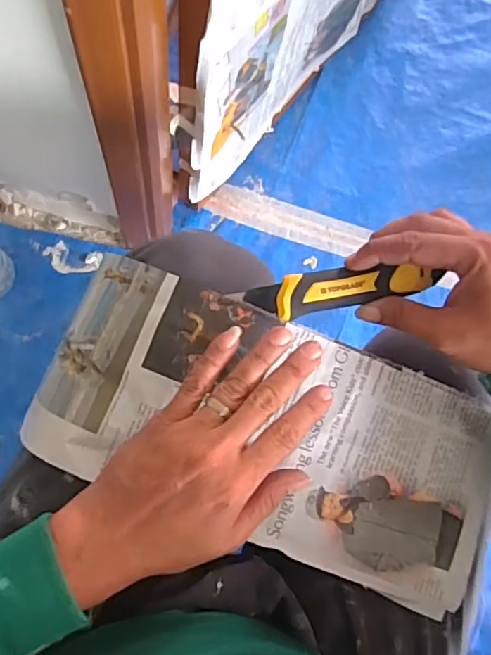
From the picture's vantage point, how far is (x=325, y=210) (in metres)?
0.896

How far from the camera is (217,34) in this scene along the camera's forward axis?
1.607ft

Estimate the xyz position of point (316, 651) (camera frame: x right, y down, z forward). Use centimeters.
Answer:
(5.3, 23.9, 40.8)

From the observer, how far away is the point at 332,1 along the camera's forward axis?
0.727 metres

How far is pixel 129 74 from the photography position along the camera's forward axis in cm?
43.5

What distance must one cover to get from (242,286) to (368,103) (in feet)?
2.251

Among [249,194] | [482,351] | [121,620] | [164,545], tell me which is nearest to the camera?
[164,545]

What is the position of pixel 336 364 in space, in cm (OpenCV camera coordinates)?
(6.6, 2.7, 40.2)

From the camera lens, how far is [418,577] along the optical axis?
0.401 meters

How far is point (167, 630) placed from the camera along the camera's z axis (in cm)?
36.8

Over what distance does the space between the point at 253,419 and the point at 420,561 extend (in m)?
0.176

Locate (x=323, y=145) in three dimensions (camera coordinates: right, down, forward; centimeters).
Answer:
(12.8, -30.0, 91.7)

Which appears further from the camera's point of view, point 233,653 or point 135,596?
point 135,596

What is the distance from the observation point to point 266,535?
392 mm

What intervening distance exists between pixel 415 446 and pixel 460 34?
89.3cm

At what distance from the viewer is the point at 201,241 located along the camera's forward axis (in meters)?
0.431

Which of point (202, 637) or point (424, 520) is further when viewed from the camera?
point (424, 520)

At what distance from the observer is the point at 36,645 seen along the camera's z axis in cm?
31.2

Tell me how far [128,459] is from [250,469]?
7.7cm

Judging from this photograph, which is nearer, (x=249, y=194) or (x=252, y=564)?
(x=252, y=564)

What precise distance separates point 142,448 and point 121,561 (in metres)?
0.066

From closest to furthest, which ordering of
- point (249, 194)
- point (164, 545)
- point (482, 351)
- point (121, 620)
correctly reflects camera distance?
1. point (164, 545)
2. point (482, 351)
3. point (121, 620)
4. point (249, 194)

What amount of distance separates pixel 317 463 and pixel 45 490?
0.642 ft
